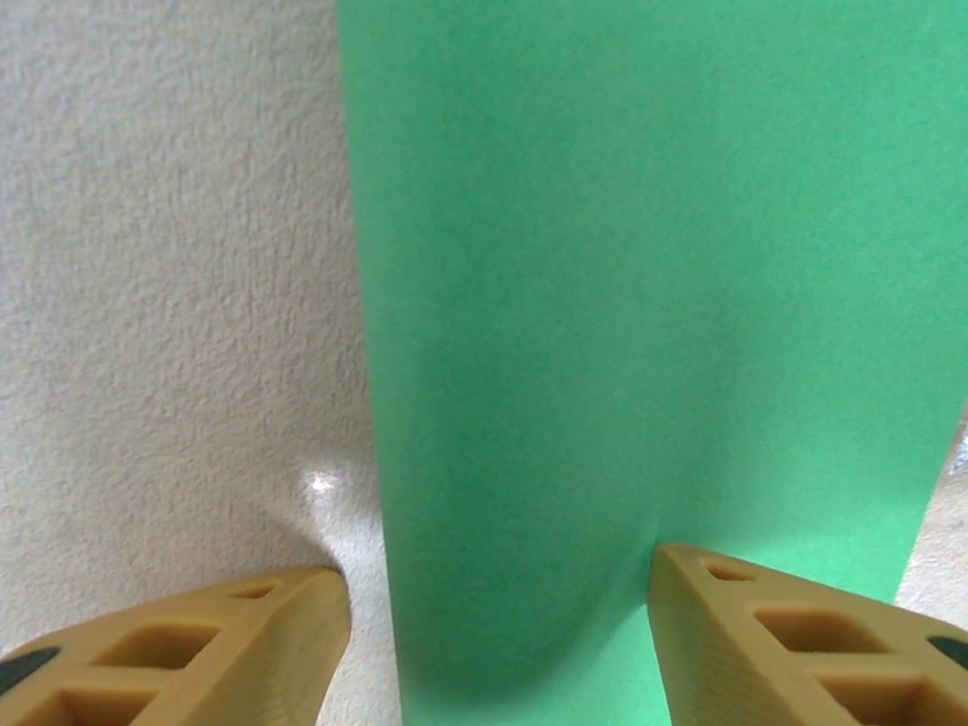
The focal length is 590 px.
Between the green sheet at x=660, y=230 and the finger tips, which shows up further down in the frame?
the finger tips

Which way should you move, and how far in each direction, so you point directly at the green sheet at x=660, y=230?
right: 0.7 inches and up: 2.3 inches

